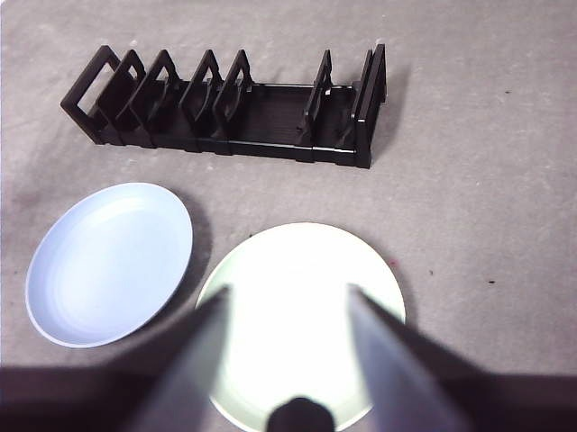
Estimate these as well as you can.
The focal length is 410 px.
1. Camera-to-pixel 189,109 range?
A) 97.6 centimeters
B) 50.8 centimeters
B
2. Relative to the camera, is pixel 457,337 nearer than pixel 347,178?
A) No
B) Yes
B
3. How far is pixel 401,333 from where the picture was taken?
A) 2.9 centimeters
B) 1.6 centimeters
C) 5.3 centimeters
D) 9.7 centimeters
D
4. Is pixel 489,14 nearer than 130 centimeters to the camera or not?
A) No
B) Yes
B
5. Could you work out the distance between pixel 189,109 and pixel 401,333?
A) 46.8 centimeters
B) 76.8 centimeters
A
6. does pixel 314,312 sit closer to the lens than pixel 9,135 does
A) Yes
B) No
A
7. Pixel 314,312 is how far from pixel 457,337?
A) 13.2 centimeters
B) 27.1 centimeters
A
